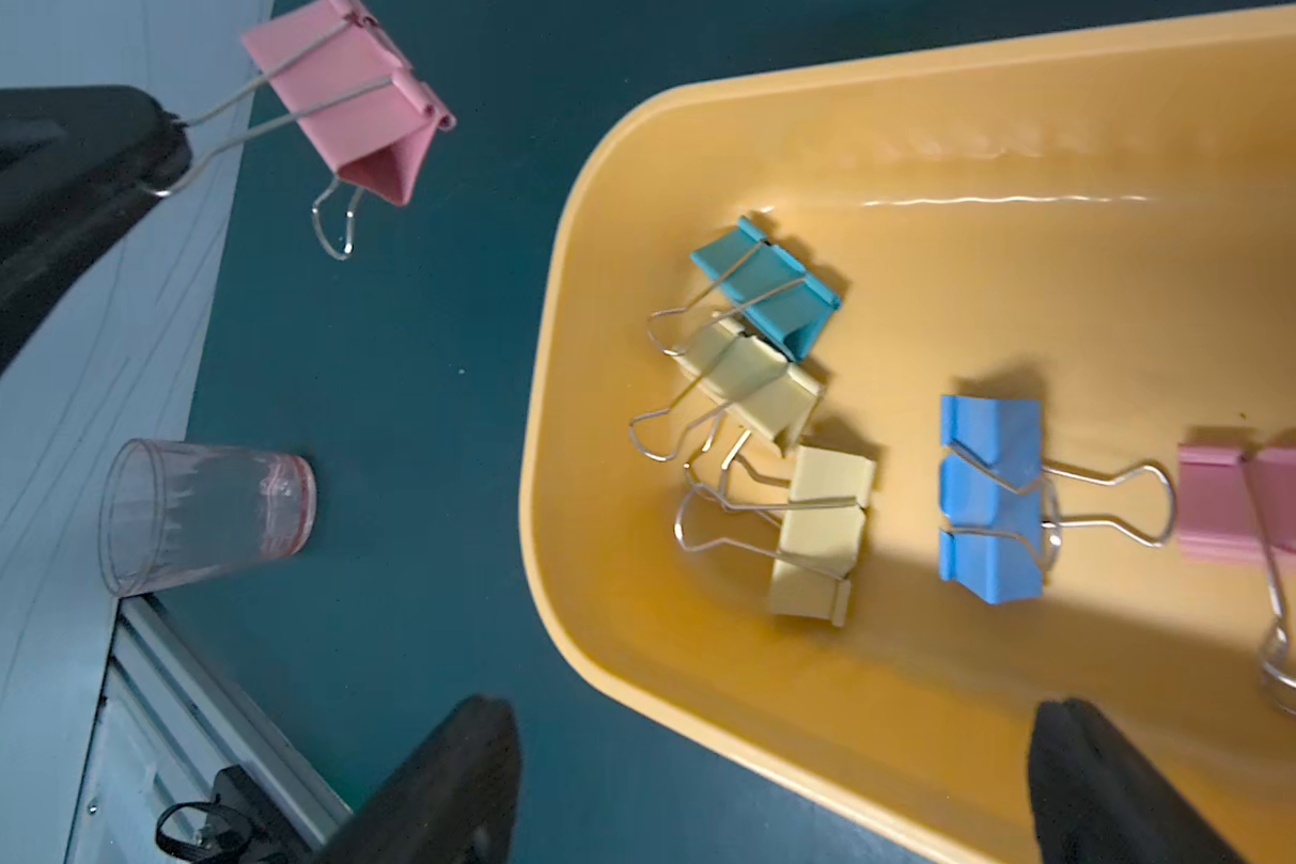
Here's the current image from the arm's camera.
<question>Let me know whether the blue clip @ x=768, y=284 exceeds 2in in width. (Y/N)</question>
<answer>N</answer>
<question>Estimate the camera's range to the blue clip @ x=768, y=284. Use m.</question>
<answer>It's roughly 0.25m from the lens.</answer>
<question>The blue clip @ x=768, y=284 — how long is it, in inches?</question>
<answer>It's about 2in long.</answer>
